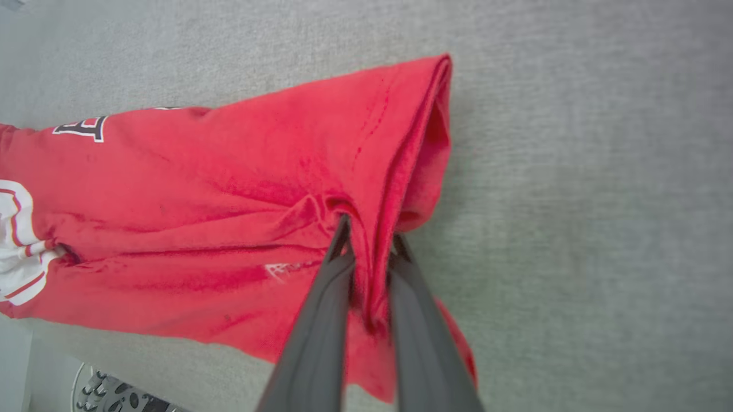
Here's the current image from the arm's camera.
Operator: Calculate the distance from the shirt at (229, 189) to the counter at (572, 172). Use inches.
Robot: Roughly 6.4 in in a straight line.
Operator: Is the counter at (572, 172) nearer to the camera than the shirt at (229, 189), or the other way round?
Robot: Pretty sure it's the counter.
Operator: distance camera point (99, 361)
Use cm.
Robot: It's about 21.1 cm away.
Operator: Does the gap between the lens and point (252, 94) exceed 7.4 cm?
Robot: Yes
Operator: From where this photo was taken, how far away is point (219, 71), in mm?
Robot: The camera is 172 mm from point (219, 71).
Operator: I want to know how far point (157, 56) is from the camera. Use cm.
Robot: Close to 19.8 cm.
